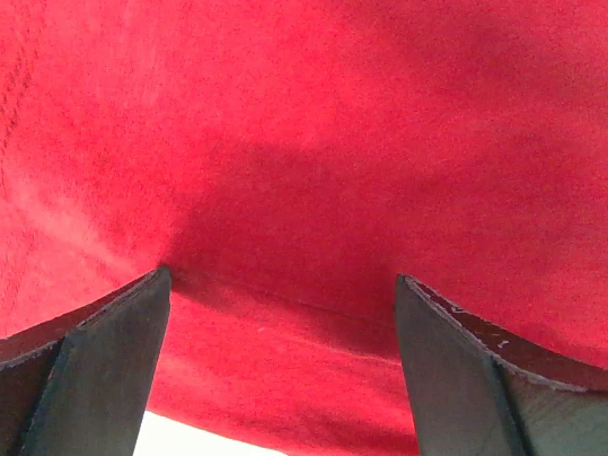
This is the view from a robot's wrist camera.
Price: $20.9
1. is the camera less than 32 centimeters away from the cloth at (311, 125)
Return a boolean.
True
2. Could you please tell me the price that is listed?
The listed price is $20.9.
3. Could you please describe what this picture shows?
A close-up view of red fabric spread over a white surface, with two dark gripper fingers at the lower corners.
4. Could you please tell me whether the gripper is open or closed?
The gripper is open.
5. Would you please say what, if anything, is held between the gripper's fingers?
Nothing appears to be gripped
